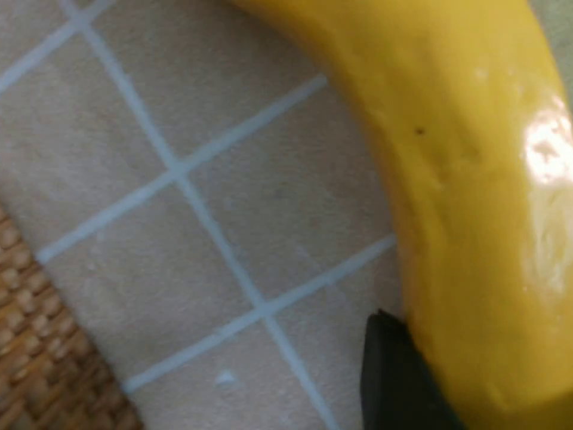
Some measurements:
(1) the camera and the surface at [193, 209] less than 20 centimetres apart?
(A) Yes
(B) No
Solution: (A) Yes
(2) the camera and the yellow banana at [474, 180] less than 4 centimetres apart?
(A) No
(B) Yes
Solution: (A) No
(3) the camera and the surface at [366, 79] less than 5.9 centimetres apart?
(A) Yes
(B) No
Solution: (B) No
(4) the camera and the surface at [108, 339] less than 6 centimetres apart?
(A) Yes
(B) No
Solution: (B) No
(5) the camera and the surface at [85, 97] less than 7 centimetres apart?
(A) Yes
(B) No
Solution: (B) No
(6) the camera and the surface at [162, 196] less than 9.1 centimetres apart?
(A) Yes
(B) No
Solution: (B) No
